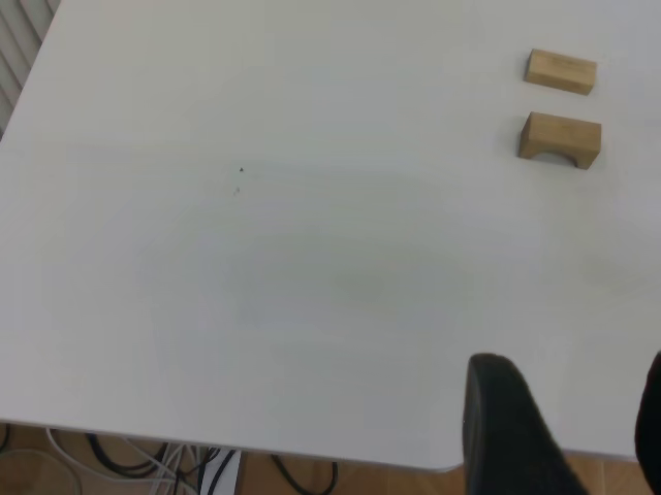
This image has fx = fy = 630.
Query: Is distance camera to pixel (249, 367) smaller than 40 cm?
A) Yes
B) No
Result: B
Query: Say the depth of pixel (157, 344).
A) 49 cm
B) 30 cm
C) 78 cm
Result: A
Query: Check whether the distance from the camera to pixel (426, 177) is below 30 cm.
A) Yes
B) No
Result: B
